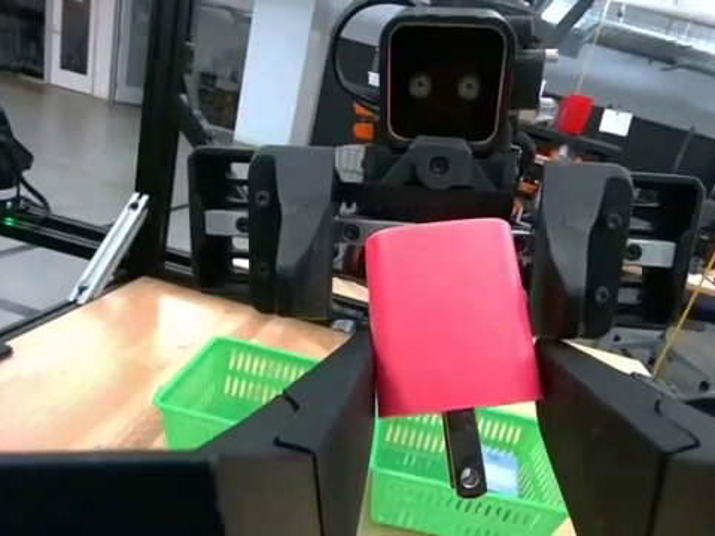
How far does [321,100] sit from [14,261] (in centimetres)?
316.8

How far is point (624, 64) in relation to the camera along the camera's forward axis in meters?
4.27

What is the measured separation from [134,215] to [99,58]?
216.51 inches

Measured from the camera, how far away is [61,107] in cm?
531.3

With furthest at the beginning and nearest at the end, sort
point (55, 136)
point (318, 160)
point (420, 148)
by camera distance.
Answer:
1. point (55, 136)
2. point (420, 148)
3. point (318, 160)

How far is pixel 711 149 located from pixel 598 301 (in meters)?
5.25

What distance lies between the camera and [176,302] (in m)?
0.62

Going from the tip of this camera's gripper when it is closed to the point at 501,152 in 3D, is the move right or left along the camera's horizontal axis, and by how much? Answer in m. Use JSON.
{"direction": "right", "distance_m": 0.035}

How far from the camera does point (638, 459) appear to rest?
6.0cm

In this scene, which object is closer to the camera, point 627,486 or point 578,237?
point 627,486

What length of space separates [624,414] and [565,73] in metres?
5.09

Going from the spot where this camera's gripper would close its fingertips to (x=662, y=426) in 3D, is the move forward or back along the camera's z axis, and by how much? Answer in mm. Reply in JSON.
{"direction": "back", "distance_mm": 48}

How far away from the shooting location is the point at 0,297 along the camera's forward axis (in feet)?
6.93

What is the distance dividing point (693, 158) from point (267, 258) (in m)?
5.24

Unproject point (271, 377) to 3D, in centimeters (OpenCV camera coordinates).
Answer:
(-7.6, 10.0, 44.6)

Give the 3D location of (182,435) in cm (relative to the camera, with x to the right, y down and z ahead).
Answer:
(-12.4, 12.0, 35.4)

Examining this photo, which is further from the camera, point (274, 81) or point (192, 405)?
point (274, 81)

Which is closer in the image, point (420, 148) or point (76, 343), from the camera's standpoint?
point (420, 148)

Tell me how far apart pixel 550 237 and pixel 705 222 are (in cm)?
292.9

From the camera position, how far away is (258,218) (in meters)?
0.17

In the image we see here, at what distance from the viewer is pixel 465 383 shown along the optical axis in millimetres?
92

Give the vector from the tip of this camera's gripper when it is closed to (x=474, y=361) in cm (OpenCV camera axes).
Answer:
(0.2, -0.1, -1.4)

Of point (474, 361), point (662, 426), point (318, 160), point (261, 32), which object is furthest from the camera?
point (261, 32)

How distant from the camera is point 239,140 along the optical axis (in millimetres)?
5377

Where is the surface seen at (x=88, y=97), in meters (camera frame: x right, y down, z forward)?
(-3.011, -1.924, 5.722)

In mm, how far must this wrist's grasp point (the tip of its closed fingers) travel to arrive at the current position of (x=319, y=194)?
71

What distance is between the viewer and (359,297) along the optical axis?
706 millimetres
